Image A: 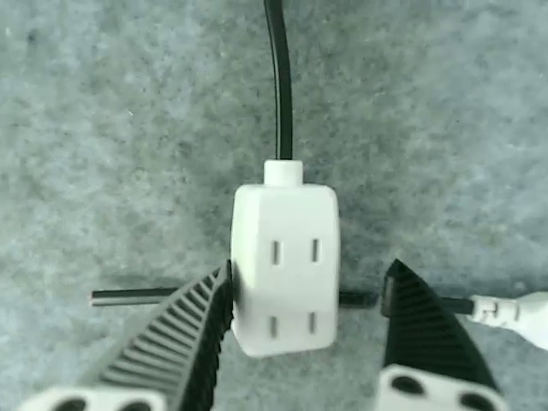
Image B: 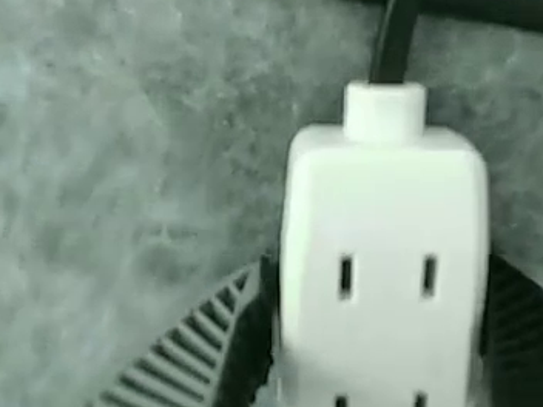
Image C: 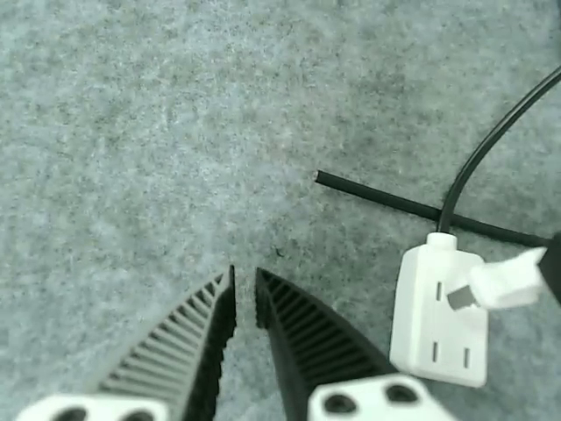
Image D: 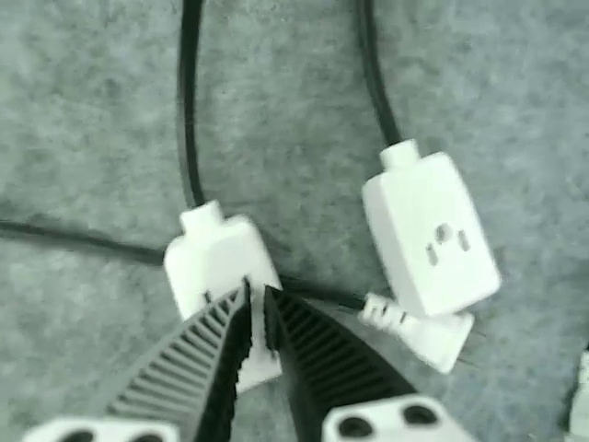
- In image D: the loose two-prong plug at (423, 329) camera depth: 15 centimetres
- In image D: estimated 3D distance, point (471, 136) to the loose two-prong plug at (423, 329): 7 centimetres
